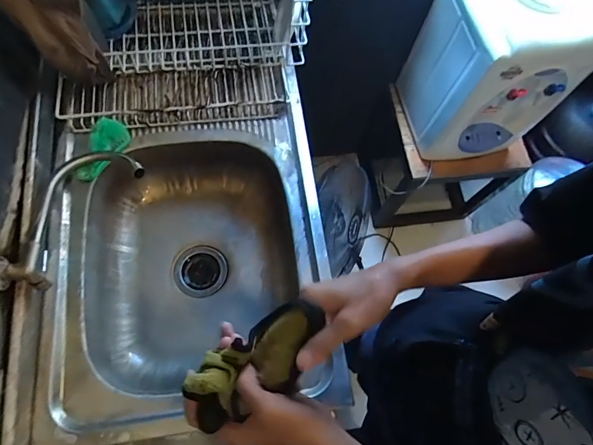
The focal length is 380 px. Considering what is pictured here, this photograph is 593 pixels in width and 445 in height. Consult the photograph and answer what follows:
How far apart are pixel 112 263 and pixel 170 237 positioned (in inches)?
4.85

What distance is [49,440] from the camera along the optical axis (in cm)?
52.9

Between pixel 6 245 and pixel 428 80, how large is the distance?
1.083 meters

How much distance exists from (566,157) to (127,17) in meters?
1.414

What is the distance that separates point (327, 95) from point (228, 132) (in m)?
0.879

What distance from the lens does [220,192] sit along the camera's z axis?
84.1 cm

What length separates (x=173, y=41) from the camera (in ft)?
2.742

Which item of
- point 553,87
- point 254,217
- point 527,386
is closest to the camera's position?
point 527,386

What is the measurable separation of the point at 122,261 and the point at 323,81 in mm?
1066

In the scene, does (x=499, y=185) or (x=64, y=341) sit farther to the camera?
(x=499, y=185)

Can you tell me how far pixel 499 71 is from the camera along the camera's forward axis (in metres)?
0.859

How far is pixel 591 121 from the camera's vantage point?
1298mm

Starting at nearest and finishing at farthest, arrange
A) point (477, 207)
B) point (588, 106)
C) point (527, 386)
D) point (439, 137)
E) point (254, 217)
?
point (527, 386)
point (254, 217)
point (439, 137)
point (588, 106)
point (477, 207)

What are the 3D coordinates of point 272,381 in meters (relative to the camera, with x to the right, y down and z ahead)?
(-0.022, 0.143, 0.332)

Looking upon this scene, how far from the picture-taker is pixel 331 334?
32.6 centimetres

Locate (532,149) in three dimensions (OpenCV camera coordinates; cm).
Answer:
(84.8, -25.9, 138.2)

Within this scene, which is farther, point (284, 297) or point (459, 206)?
point (459, 206)

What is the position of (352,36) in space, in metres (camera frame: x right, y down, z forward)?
(0.188, -0.626, 1.303)

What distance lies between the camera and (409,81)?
1172 millimetres

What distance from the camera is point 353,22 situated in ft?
4.093

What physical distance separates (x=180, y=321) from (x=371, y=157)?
1254 mm

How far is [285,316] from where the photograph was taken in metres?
0.341

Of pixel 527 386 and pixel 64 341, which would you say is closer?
pixel 527 386
